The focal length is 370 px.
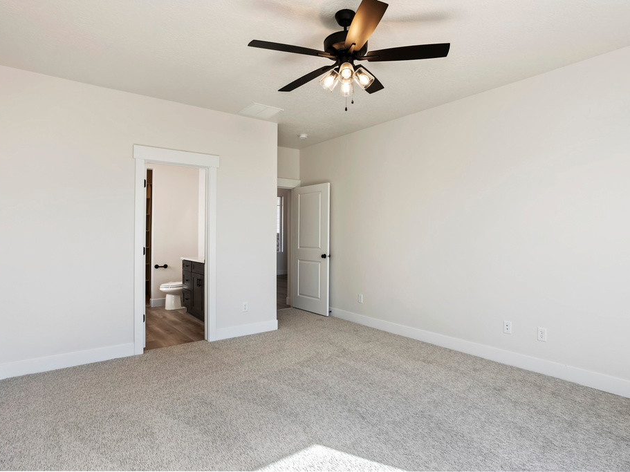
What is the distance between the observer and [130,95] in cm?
380

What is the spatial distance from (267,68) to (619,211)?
3.04 meters

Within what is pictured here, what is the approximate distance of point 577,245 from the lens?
10.0 ft

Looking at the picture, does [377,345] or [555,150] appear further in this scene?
[377,345]

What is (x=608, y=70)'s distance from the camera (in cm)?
288

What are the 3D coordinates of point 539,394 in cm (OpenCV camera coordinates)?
(172, 121, 282)

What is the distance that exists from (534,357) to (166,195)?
5736 millimetres

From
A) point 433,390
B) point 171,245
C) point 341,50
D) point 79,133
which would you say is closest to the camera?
point 341,50

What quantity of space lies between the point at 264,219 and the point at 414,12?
296 centimetres

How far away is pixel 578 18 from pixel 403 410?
9.36 feet

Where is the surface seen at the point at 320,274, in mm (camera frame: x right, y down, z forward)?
(85, 568, 5577)

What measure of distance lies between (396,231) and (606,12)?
2.77m

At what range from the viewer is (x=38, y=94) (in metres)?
3.34

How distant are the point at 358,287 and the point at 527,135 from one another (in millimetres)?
2749

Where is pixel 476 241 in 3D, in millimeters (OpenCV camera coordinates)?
(1636, 57, 3763)

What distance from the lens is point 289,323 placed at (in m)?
5.08

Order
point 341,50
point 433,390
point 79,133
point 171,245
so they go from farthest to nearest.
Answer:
point 171,245, point 79,133, point 433,390, point 341,50

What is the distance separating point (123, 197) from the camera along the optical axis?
12.3 feet

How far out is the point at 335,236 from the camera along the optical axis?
5511 mm

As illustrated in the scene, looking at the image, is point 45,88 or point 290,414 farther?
point 45,88

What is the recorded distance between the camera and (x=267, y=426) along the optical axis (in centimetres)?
238

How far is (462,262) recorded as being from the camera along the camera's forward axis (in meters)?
3.88
